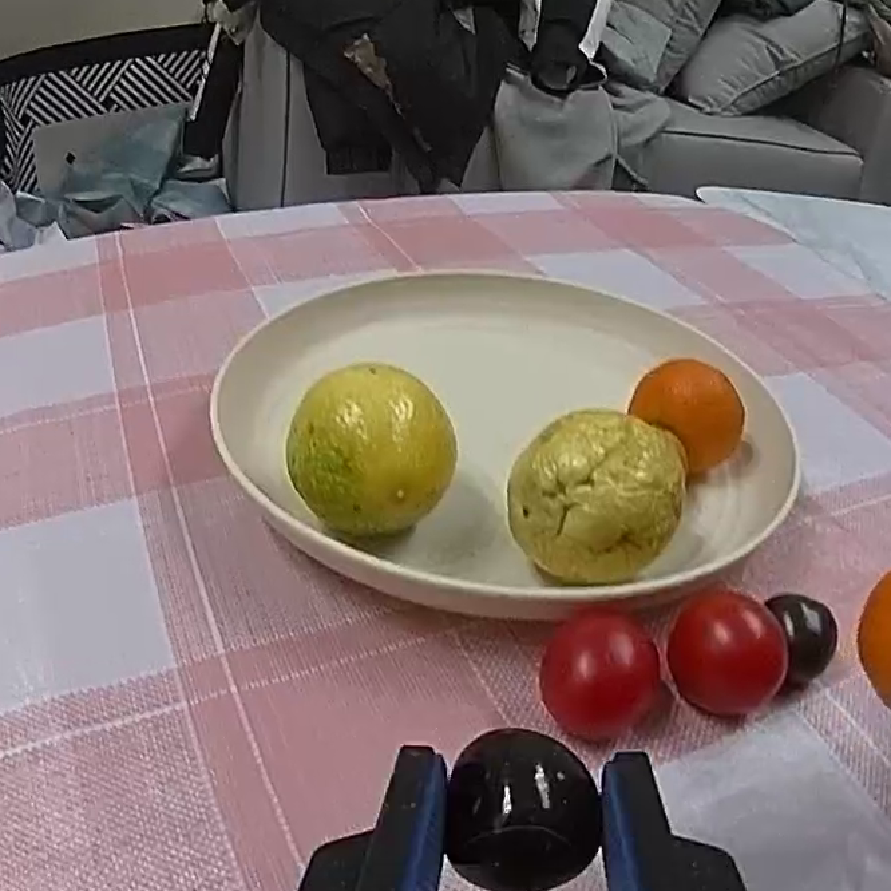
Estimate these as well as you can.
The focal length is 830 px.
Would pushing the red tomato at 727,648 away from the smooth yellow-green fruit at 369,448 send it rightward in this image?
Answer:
yes
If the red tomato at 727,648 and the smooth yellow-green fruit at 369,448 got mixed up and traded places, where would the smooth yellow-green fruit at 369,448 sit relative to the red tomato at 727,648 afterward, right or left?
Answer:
right
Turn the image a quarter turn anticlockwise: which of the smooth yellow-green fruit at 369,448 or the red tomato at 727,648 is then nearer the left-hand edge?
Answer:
the smooth yellow-green fruit
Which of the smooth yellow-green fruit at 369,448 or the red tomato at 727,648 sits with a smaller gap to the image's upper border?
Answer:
the smooth yellow-green fruit
